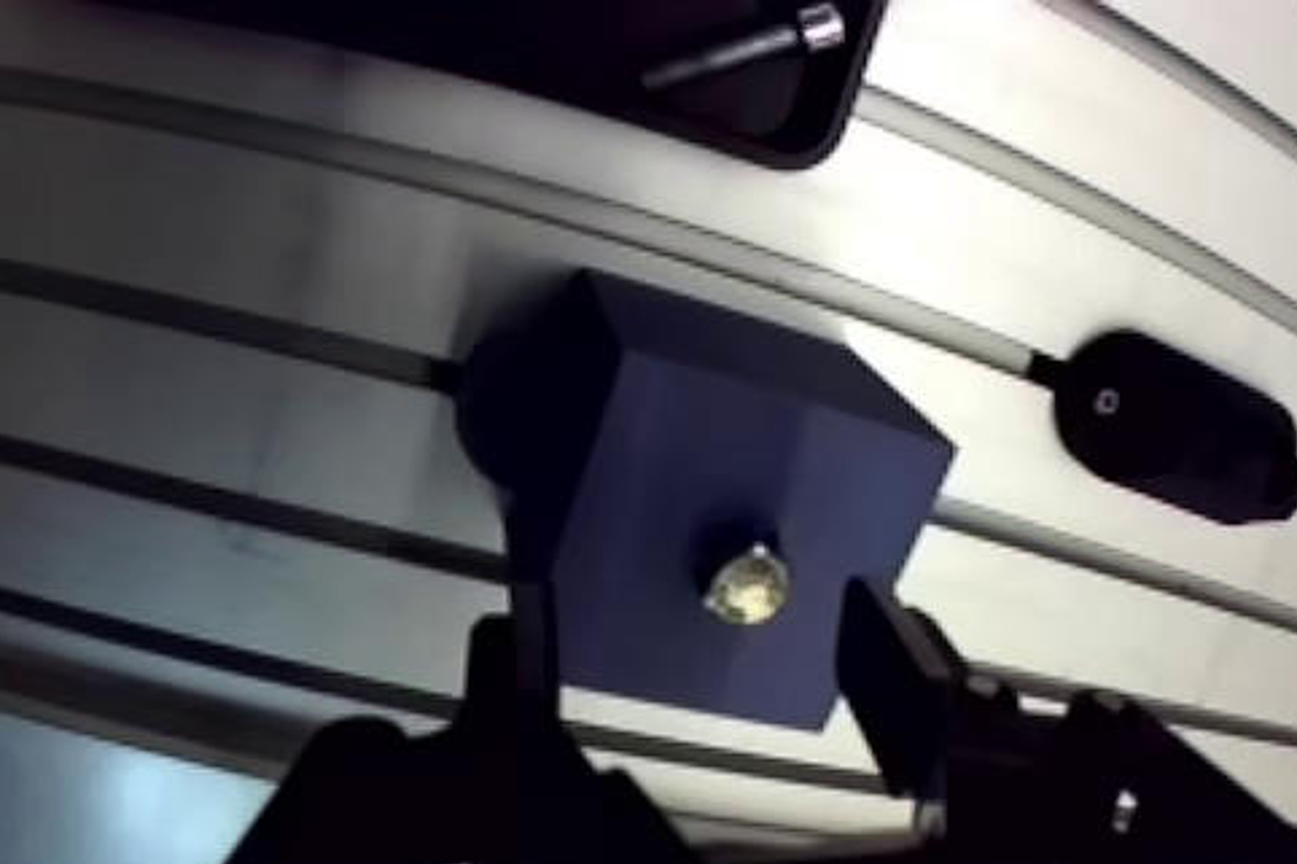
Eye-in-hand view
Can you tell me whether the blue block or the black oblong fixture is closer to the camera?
The blue block.
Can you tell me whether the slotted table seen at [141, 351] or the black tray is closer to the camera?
The black tray.
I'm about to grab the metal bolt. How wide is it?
Looks like 16 millimeters.
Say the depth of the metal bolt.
Maybe 200 millimeters.
